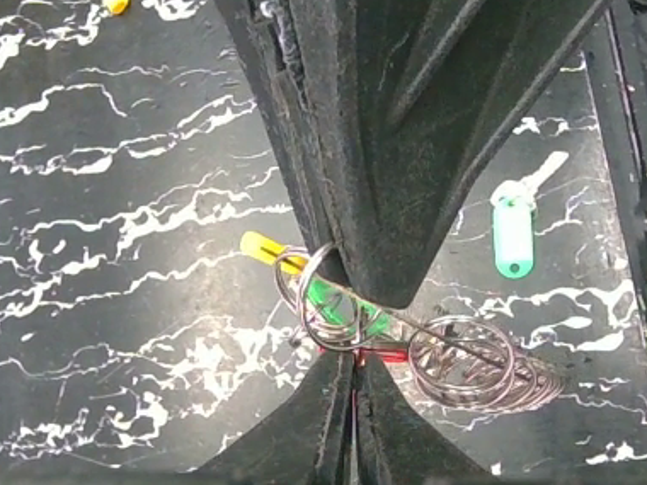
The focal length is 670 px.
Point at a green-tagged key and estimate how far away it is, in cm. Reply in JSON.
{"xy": [515, 205], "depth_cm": 40.3}
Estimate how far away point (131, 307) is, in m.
0.46
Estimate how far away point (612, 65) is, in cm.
40.2
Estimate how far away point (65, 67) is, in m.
0.49
